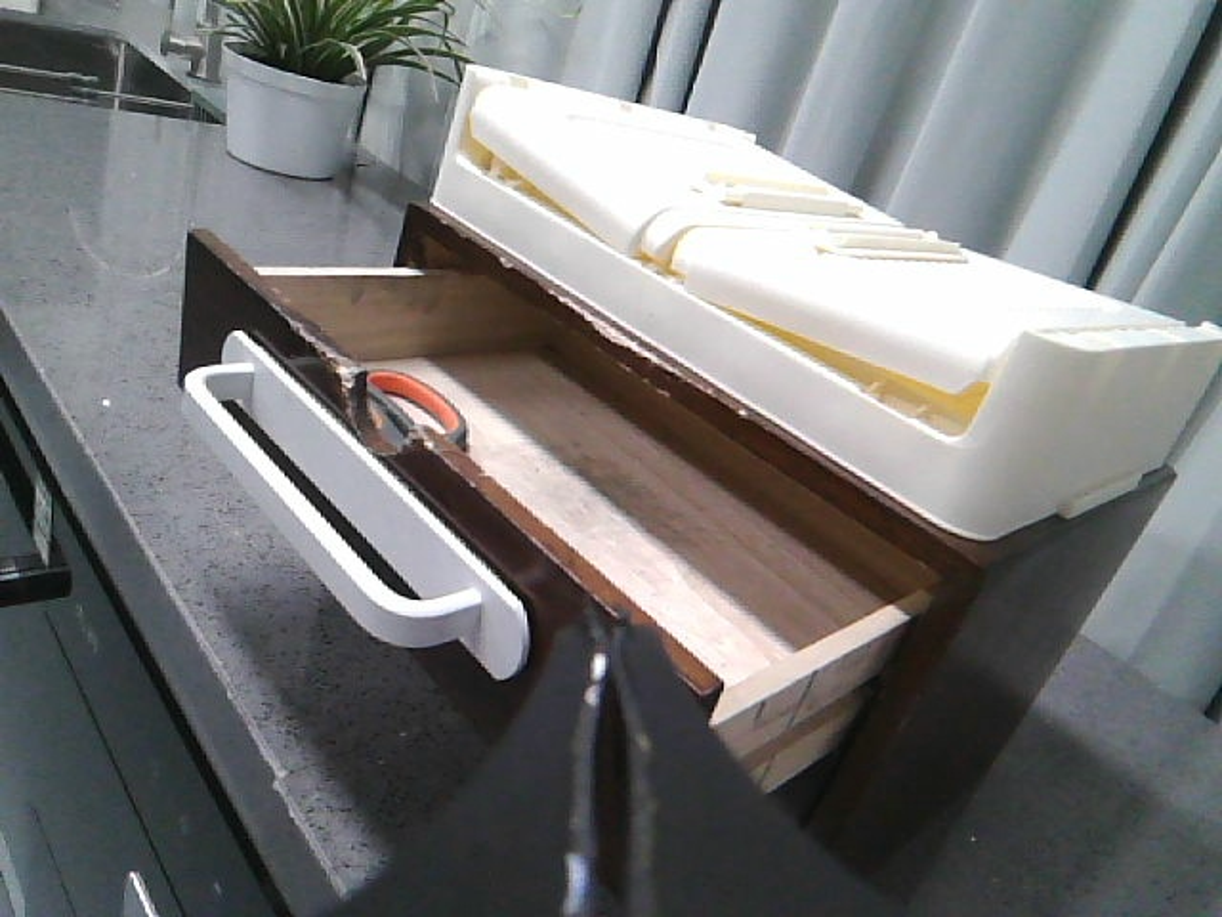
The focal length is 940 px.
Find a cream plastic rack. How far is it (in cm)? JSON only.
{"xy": [1003, 396], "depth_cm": 30.0}
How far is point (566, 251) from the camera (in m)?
0.43
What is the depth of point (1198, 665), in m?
0.67
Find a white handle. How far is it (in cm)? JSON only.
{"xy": [472, 610], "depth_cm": 28.0}
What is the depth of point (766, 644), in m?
0.38
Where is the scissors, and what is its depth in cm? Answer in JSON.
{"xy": [434, 405], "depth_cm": 46.3}
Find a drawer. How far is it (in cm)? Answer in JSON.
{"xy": [600, 491], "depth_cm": 44.6}
